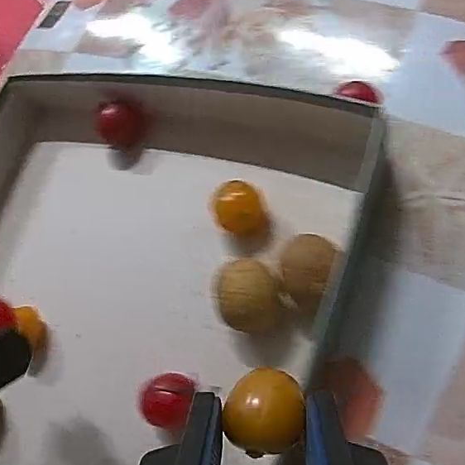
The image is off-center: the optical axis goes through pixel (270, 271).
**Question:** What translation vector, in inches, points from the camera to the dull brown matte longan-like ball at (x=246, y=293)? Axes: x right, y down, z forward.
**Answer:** [-0.2, 0.2, 7.0]

